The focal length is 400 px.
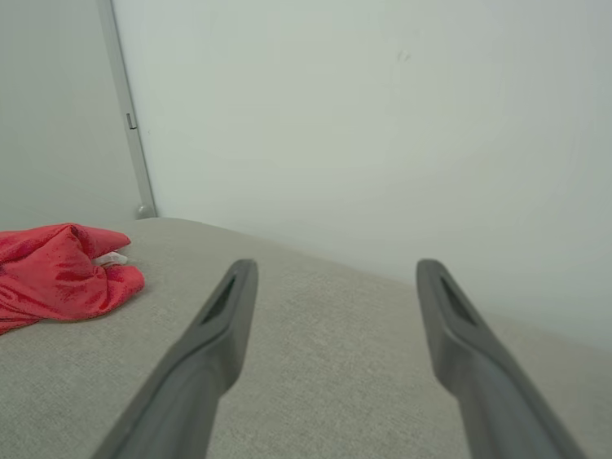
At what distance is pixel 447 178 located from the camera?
1.881 ft

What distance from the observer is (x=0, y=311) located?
1.298ft

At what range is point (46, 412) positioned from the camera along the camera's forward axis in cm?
30.5

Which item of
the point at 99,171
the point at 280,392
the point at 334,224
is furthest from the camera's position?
the point at 99,171

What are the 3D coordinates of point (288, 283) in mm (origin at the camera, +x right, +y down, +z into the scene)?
(-21, 64, 474)

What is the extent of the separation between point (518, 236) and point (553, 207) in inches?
2.36

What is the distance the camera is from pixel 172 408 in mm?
66

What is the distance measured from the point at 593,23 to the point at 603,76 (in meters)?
0.06

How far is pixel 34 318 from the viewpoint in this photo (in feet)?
1.32

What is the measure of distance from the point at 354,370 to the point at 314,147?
17.61 inches

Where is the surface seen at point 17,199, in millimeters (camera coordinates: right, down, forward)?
(-570, -59, 808)

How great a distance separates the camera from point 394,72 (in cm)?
57.3

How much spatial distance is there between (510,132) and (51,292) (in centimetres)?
55.7

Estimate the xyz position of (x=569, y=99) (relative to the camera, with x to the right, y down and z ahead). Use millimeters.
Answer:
(313, -156, 457)

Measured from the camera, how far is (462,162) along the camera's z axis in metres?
0.55

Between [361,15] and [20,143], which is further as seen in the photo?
[20,143]

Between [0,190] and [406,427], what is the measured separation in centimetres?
85.4

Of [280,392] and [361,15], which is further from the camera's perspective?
[361,15]

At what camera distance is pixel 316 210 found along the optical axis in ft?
2.43

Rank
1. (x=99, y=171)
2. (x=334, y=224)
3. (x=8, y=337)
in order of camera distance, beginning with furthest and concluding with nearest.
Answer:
(x=99, y=171)
(x=334, y=224)
(x=8, y=337)

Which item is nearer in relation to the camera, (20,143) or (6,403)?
(6,403)

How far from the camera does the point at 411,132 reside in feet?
1.92

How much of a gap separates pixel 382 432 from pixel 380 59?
49.7 cm
